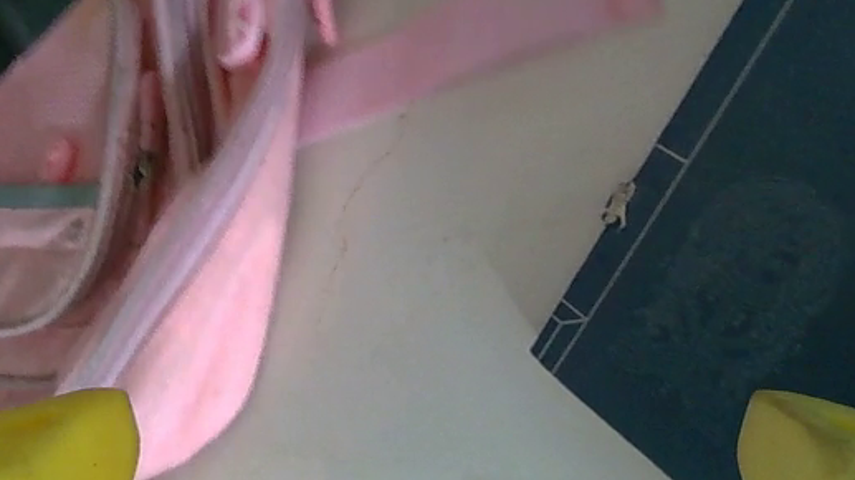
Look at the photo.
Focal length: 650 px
(1) How far are the fingers' ends from the thin navy book at (781, 242) in millimetres? Leave out the unit.
Solution: 100
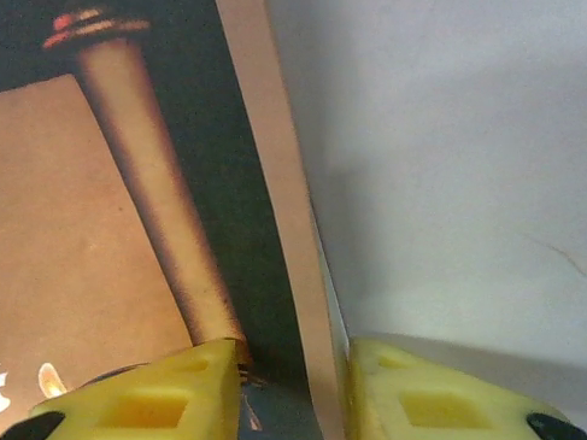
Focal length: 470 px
(2) How far are the fingers' ends from the cover at (86, 241) in millimetres? Leave out the unit.
Solution: 46
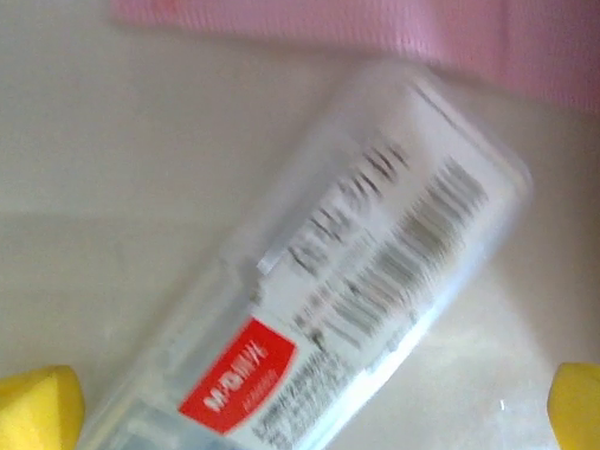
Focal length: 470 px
(3) How far are the fingers' ends from the backpack at (401, 4) in millimetres? Leave out the unit.
Solution: 79
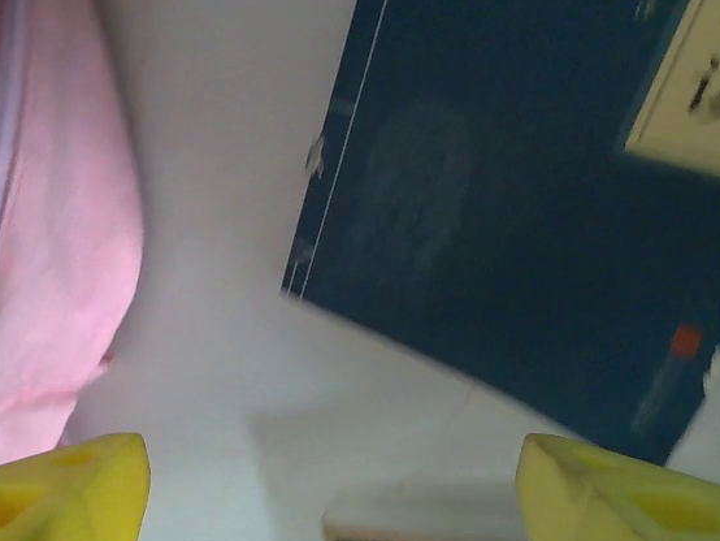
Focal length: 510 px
(4) How far are the fingers' ends from the backpack at (31, 215) in millimetres? Leave out the unit.
Solution: 131
